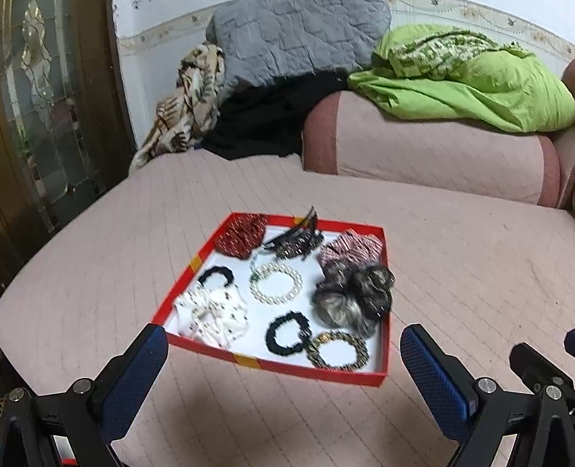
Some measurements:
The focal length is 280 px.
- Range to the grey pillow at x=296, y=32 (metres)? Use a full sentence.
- Along the camera's viewing axis, the grey pillow at x=296, y=32 is 0.661 m out.
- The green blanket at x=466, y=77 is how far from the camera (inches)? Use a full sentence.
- The range from the camera to the green blanket at x=466, y=77 is 20.5 in.
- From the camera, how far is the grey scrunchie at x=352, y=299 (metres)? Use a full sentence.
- The estimated depth of the grey scrunchie at x=352, y=299 from the camera is 0.292 m.
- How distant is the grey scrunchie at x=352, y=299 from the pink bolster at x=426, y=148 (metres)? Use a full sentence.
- Between the pink bolster at x=426, y=148 and the grey scrunchie at x=352, y=299, the distance is 0.512 m.
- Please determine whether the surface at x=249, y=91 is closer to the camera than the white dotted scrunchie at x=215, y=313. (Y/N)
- N
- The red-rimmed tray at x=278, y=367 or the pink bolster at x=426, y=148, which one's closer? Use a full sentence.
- Of the pink bolster at x=426, y=148 and the red-rimmed tray at x=278, y=367, the camera is closer to the red-rimmed tray.
